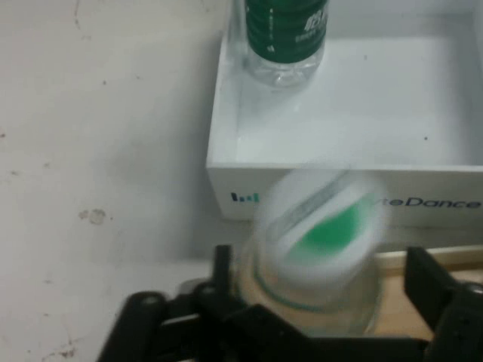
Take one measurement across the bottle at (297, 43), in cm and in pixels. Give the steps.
Actual span ≈ 5.7 cm
Edge pixels: (248, 43), (324, 43)
Span in pixels = 324 − 248 = 76 px
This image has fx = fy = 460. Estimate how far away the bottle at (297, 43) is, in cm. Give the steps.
Distance from the camera = focal length × actual span ÷ span in pixels = 460 × 5.7 ÷ 76 = 34.5 cm
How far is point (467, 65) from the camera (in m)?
0.369
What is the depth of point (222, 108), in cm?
29.2
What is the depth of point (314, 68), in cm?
36.7
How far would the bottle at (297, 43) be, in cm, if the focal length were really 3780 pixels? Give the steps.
Distance from the camera = focal length × actual span ÷ span in pixels = 3780 × 5.7 ÷ 76 = 283.5 cm
